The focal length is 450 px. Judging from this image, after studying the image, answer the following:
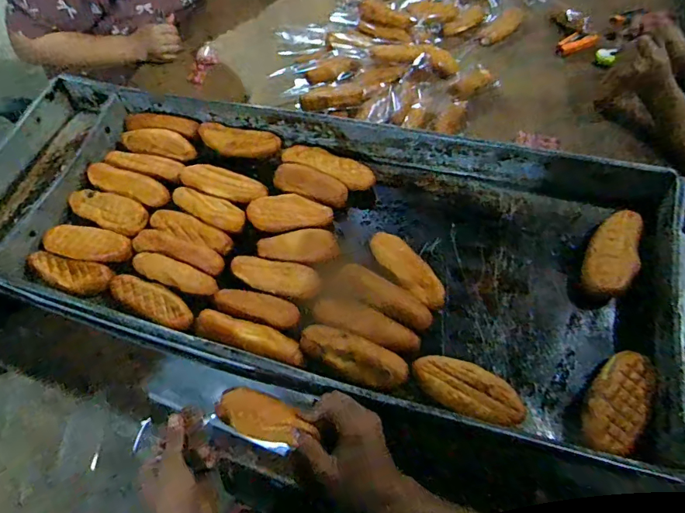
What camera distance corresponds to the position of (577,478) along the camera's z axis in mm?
456

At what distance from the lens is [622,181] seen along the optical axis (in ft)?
2.19

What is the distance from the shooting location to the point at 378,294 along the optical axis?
0.56 meters

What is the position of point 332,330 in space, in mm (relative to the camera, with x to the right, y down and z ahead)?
(-13, 88, 538)

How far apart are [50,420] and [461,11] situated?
1.61 metres

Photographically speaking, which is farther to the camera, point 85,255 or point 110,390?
point 110,390

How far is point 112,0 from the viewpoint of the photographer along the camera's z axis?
0.98 meters

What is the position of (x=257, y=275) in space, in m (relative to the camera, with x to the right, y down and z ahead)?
(-0.112, 0.025, 0.595)

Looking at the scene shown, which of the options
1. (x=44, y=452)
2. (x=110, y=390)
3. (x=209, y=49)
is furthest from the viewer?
(x=44, y=452)

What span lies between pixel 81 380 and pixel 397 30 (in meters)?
0.96

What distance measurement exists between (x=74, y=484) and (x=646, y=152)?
1.66m

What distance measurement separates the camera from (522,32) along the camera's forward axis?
1.09 metres

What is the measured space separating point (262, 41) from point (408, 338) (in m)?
0.85

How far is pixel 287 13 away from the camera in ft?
3.60

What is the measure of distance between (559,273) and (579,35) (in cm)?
74.8

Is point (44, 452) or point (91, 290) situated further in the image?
point (44, 452)

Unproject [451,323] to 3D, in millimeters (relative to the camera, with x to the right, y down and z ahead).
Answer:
(134, 84, 569)

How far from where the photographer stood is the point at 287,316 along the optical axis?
21.56 inches

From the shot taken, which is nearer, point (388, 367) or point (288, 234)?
point (388, 367)

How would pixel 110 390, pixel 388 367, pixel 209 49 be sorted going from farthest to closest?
pixel 209 49 > pixel 110 390 > pixel 388 367

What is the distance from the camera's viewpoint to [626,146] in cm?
93.6

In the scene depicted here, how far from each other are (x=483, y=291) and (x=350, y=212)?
0.726 ft

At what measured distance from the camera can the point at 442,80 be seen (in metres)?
0.99
